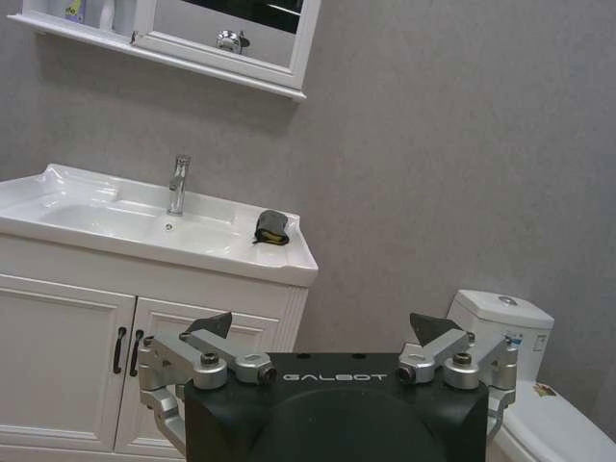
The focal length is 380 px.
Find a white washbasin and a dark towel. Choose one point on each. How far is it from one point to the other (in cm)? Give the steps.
White washbasin: pixel (97, 208), depth ~ 109.0 cm
Dark towel: pixel (271, 226), depth ~ 114.3 cm
Difference across the image ~ 51.0 cm
Depth difference = 114.3 - 109.0 = 5.3 cm
Total distance = sqrt(difference across the image**2 + depth difference**2) = sqrt(51.0**2 + 5.3**2) = 51.3 cm
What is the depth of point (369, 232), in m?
1.348
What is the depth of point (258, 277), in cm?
84.6
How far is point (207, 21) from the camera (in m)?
1.047
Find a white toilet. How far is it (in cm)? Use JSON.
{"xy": [500, 317], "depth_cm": 128.8}
